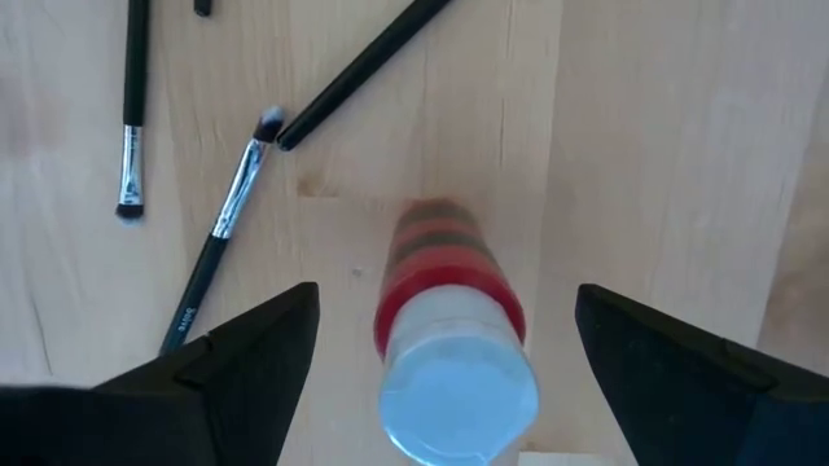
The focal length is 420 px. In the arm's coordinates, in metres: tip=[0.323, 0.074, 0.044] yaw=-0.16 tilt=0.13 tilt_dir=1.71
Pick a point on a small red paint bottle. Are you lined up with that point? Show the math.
Small red paint bottle: pixel (450, 277)
Where the gripper would land: (453, 302)
Error right in the image ≈ -0.002 m
Error up in the image ≈ 0.013 m
Image right, in the arm's axes = (cos(yaw), sin(yaw)) = (cos(-0.16), sin(-0.16)) = (0.987, -0.159)
Image up, in the arm's axes = (-sin(yaw), cos(yaw)) = (0.159, 0.987)
Move = error right * image right + error up * image up = -0.002 * (0.987, -0.159) + 0.013 * (0.159, 0.987) = (0.000, 0.013) m
Target = tip + move = (0.323, 0.074) + (0.000, 0.013) = (0.323, 0.087) m
Length of the move = sqrt(0.000^2 + 0.013^2) = 0.013 m
Lined up (within 0.02 m)? 0.013 < 0.02, so yes
